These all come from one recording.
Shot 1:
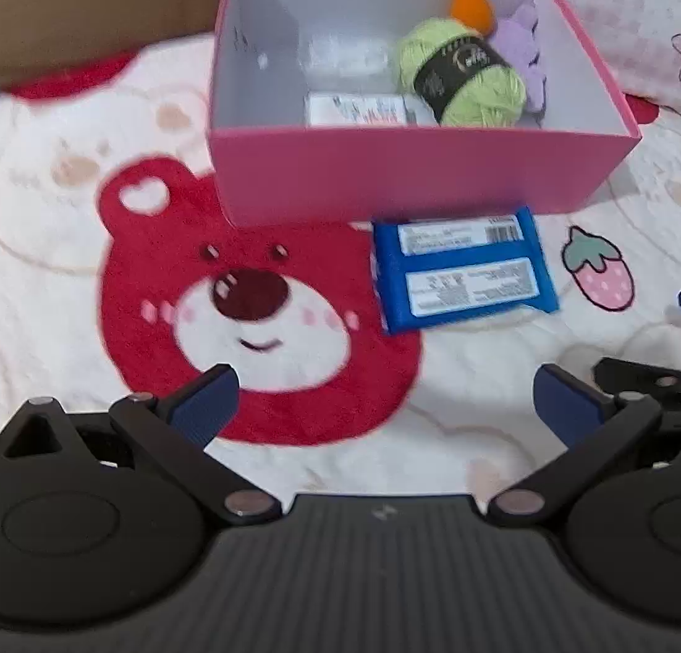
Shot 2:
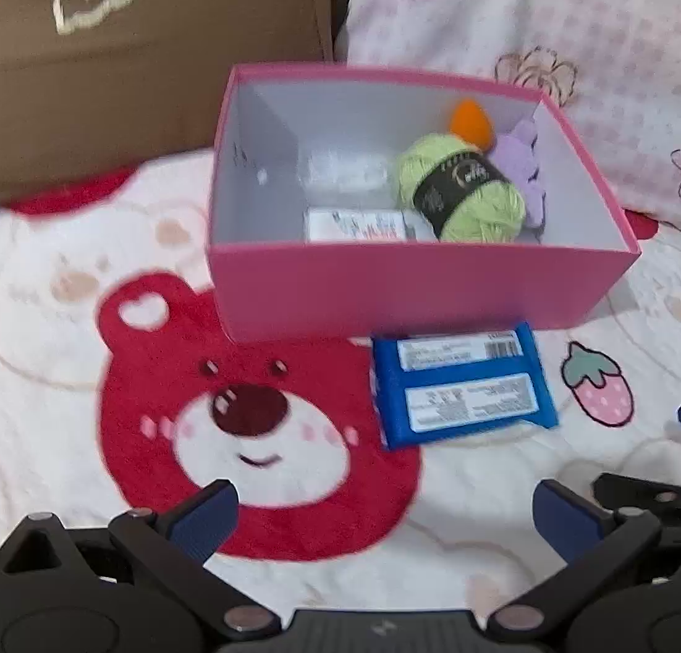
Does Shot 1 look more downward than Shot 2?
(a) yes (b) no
a
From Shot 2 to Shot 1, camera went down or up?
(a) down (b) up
a
